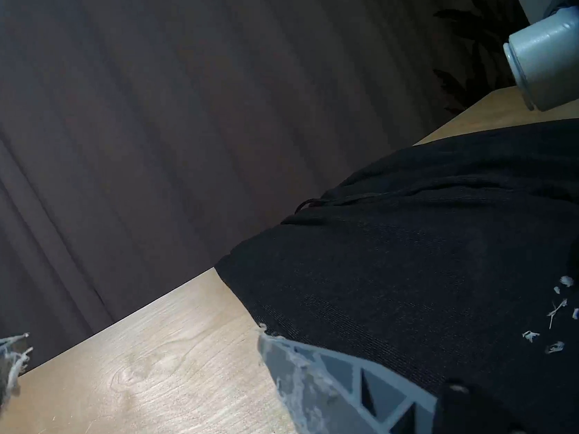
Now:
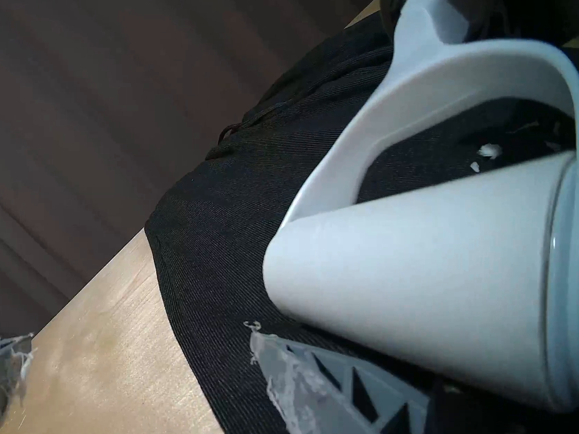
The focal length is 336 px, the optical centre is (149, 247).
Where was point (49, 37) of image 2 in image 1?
[136, 68]
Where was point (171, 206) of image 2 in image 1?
[253, 257]
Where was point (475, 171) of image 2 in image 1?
[556, 293]
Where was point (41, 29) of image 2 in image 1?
[131, 58]
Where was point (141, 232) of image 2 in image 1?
[210, 272]
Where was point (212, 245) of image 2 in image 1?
[323, 305]
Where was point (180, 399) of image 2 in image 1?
out of view
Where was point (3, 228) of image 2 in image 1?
[41, 231]
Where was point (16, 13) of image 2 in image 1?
[112, 36]
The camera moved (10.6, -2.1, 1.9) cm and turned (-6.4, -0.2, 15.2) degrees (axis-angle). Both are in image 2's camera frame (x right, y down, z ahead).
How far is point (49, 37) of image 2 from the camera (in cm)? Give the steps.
Match in image 1: (136, 68)
Lens distortion: too large to triangulate
Depth by eye: about 102.2 cm
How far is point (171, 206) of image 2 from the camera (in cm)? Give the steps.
Match in image 1: (253, 257)
Lens distortion: small
With the camera's turn undone = (253, 257) rotated by (6.4, 0.2, -15.2) degrees = (249, 192)
Shift in x = 249 - 171 = 78 px
Pixels from centre = 249 - 149 = 100 px
Depth = (focal length * move right - pixels from centre * move ahead) / shift = (336 * 10.6 - 100 * 1.9) / 78 = (3561.6 - 190) / 78 = 3371.6 / 78 = 43.2 cm
